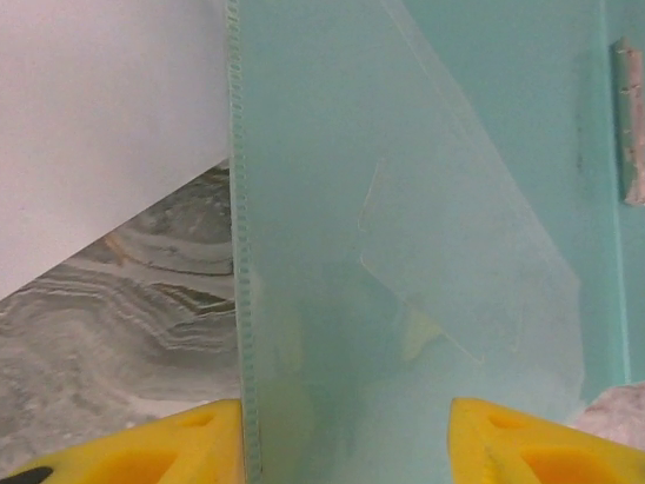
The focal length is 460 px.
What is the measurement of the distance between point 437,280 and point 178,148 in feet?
0.35

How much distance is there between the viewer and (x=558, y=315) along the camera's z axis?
0.22 m

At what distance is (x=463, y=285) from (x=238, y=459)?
128 mm

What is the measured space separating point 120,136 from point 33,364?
0.06 m

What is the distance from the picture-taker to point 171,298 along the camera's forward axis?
5.31 inches

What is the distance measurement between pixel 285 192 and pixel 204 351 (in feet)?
0.18

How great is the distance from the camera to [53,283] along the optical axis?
4.75 inches

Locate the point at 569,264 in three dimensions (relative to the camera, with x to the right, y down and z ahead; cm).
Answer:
(12.6, 1.1, 23.0)

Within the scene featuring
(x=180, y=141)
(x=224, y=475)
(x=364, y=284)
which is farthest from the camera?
(x=364, y=284)

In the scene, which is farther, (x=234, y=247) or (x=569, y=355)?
(x=569, y=355)

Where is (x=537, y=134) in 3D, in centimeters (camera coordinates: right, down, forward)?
(10.7, -5.3, 22.5)

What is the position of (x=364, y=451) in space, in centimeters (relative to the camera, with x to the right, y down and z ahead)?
(1.4, 7.2, 15.5)

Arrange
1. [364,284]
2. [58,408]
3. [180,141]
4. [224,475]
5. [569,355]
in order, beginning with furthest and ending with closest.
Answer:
[569,355], [364,284], [180,141], [58,408], [224,475]

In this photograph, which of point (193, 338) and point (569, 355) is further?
point (569, 355)

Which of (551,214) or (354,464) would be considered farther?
(551,214)

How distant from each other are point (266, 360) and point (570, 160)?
19.2cm

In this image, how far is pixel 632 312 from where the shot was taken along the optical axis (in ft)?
0.85

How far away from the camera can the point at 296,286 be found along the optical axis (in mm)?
149

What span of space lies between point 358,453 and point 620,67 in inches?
10.34

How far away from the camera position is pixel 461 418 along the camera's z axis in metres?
0.08

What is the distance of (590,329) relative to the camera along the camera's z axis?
0.773 feet

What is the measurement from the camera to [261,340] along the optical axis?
14.1 cm

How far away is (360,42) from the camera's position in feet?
0.57
